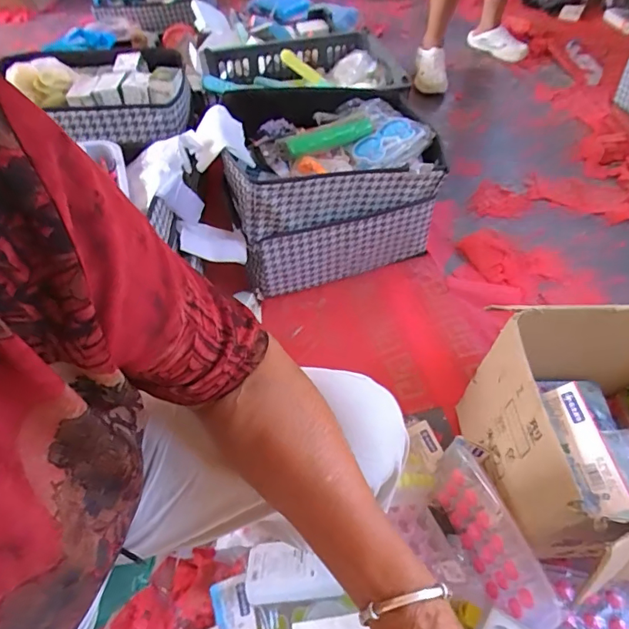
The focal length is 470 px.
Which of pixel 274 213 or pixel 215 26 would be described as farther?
pixel 215 26

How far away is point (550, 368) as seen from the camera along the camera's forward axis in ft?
2.469

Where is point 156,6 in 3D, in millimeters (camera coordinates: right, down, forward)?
(-543, -1056, 1599)

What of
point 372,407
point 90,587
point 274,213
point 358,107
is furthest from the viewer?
point 358,107

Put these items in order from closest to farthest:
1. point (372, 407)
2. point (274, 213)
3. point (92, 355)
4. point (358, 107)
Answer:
point (92, 355) < point (372, 407) < point (274, 213) < point (358, 107)

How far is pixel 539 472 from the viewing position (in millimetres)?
573

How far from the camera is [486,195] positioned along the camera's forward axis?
1.225m

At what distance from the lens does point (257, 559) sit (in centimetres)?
66.2

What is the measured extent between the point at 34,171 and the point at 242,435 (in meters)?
0.209

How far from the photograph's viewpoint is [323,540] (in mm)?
301

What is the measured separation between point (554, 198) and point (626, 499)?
974 millimetres

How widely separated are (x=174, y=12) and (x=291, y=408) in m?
1.673

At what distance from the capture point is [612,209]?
1227 mm

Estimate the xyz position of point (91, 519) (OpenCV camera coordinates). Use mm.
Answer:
(-123, 113, 257)

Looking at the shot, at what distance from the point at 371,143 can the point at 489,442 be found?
63.4 centimetres

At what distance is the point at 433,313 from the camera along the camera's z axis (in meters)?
1.024

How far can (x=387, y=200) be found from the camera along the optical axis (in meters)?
0.934

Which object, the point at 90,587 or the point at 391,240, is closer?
the point at 90,587

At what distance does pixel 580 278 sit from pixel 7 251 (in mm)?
1156

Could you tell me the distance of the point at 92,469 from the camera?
9.72 inches

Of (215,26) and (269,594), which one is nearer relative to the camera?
(269,594)

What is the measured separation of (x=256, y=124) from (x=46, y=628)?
965 millimetres

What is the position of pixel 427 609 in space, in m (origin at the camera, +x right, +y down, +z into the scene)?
(0.065, 0.170, 0.269)
